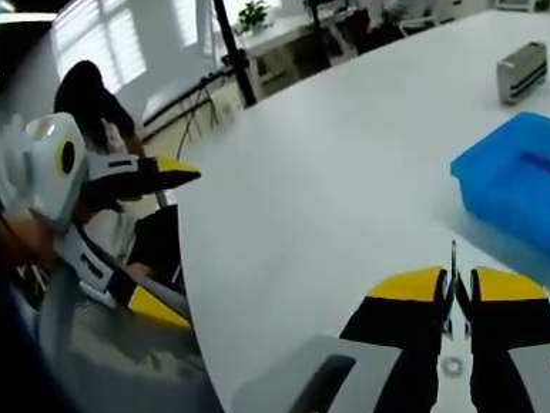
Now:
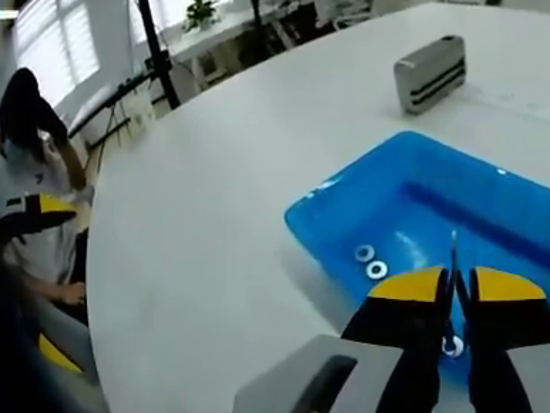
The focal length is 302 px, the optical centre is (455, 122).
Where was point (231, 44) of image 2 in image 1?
[286, 48]
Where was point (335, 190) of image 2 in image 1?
[482, 153]
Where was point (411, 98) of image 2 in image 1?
[510, 92]
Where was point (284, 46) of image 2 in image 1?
[341, 49]
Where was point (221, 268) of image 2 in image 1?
[364, 227]
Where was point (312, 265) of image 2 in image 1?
[457, 215]
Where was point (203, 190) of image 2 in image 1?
[324, 167]
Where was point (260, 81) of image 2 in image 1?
[350, 79]
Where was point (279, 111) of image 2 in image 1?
[384, 103]
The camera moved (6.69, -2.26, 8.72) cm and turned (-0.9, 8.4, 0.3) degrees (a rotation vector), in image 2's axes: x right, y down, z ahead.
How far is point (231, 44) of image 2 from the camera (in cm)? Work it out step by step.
Same point in image 1: (286, 48)
Lens distortion: too large to triangulate
Depth by eye ≈ 199.7 cm
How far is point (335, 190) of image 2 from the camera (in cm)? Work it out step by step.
Same point in image 1: (482, 153)
Lens distortion: too large to triangulate
Depth by eye ≈ 19.5 cm
